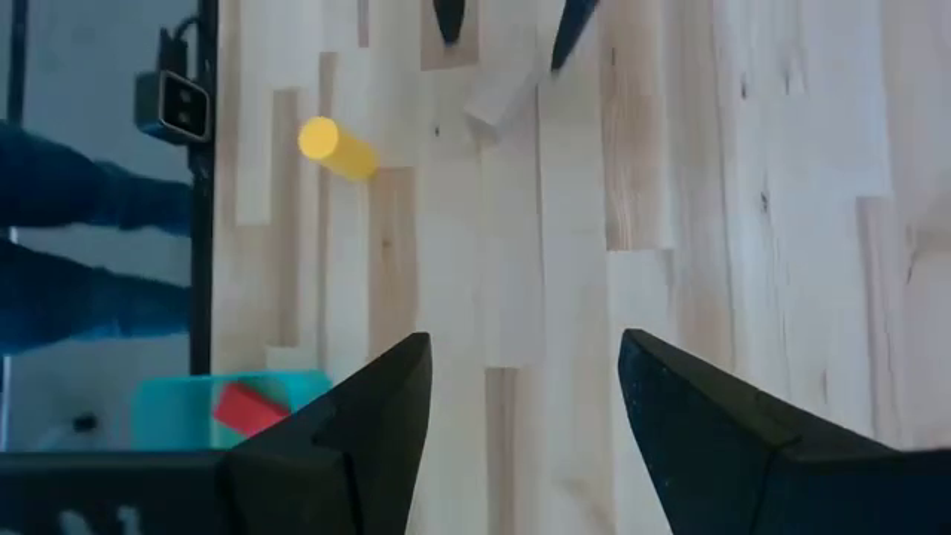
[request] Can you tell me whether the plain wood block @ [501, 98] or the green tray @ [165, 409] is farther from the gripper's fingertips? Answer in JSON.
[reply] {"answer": "green tray"}
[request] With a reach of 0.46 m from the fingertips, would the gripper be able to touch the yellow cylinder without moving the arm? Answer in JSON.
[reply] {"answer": true}
